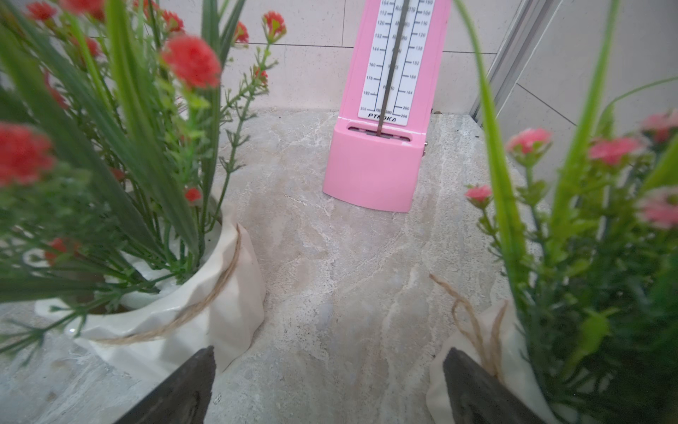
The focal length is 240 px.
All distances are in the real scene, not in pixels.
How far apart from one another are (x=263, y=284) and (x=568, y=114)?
36.6cm

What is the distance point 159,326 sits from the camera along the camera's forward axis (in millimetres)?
109

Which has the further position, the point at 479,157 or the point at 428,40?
the point at 479,157

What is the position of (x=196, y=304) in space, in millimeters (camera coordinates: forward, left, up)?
(117, 66, -39)

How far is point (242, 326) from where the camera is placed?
14.5 centimetres

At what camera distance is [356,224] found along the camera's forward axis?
0.23 metres

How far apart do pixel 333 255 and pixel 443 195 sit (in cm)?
14.9

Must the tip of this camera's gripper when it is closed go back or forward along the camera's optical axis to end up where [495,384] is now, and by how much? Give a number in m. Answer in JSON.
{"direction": "back", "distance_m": 0.022}

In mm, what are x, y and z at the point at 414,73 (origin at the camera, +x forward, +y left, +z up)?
(201, -71, 115)

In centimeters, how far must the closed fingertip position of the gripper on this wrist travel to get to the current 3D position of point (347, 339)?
7.8

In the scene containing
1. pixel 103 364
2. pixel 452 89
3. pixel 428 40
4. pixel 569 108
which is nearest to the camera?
pixel 103 364

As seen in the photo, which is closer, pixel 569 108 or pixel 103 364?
pixel 103 364

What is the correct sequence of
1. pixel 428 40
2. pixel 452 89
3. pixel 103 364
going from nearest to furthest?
pixel 103 364 → pixel 428 40 → pixel 452 89

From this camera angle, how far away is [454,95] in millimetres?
397

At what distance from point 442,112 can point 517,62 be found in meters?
0.11

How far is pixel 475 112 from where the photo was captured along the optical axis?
1.311ft

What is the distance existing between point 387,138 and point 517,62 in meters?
0.27

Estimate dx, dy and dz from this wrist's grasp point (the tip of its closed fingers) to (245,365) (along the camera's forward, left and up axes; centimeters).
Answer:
(5.9, 5.6, -3.8)

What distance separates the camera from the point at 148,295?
0.12m

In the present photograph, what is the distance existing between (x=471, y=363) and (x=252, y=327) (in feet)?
0.42

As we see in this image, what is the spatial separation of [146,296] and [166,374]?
0.146ft

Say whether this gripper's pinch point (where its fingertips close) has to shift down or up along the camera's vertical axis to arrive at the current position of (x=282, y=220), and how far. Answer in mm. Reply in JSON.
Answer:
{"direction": "up", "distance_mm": 50}

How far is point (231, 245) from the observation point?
0.13 m

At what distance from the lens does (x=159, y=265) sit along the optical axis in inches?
4.64

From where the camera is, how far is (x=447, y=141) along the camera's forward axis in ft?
1.13

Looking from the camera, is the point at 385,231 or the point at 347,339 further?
the point at 385,231

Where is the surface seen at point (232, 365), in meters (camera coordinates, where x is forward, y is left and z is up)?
(0.153, 0.064, -0.088)
